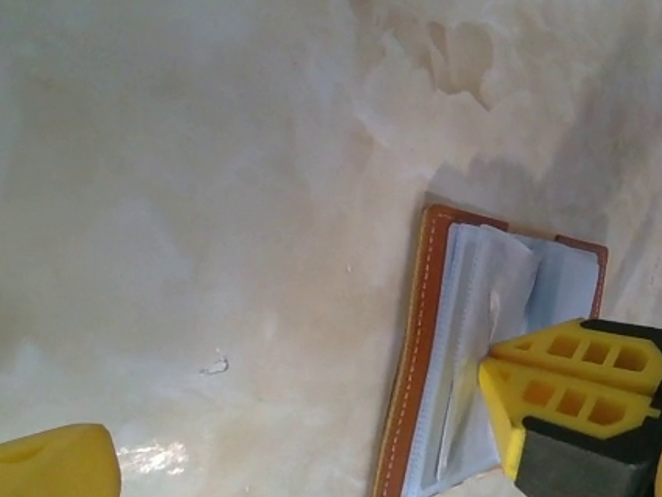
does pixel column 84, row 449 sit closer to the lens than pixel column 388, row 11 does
Yes.
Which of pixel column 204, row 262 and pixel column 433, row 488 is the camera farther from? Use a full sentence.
Between pixel column 204, row 262 and pixel column 433, row 488, the more distant from the lens is pixel column 433, row 488.
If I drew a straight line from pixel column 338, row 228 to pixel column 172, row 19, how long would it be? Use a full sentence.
distance from pixel column 338, row 228 to pixel column 172, row 19 is roughly 7.0 centimeters
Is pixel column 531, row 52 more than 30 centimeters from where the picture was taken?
No.
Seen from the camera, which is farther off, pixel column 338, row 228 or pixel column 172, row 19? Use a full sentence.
In this photo, of pixel column 338, row 228 and pixel column 172, row 19, the more distant one is pixel column 338, row 228.
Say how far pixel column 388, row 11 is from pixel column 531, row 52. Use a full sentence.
The segment joining pixel column 388, row 11 and pixel column 531, row 52 has a length of 8.8 centimeters.
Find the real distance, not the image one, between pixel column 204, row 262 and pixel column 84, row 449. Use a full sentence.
The segment joining pixel column 204, row 262 and pixel column 84, row 449 has a length of 6.0 centimeters.
